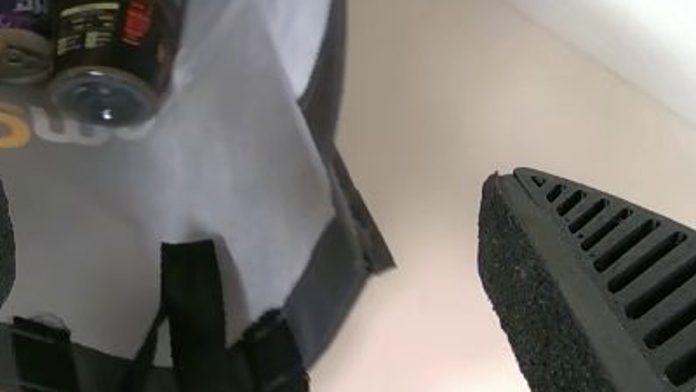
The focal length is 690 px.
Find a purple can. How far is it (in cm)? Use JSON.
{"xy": [13, 2], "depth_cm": 39.1}
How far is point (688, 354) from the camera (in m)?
0.071
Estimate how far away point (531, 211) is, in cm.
10.0
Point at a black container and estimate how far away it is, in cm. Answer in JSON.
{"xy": [119, 2], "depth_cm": 38.4}
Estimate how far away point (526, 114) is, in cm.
40.8
